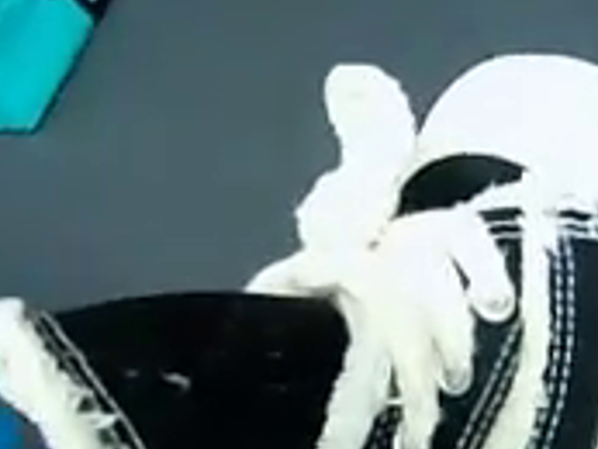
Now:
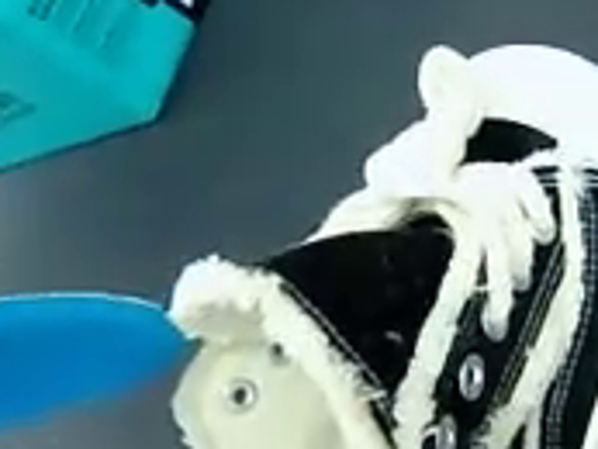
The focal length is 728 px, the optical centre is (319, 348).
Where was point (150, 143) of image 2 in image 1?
[23, 155]
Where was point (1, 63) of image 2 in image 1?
out of view
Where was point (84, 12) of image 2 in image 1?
out of view
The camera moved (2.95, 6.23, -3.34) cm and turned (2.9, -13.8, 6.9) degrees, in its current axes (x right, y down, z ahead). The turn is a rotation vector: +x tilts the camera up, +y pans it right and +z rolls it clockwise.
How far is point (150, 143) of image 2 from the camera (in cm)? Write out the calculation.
Match in image 1: (23, 155)
Lens distortion: too large to triangulate
Depth by eye ≈ 49.1 cm
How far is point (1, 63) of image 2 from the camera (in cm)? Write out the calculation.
Match in image 1: out of view, so can't triangulate
Depth by eye ≈ 43.7 cm
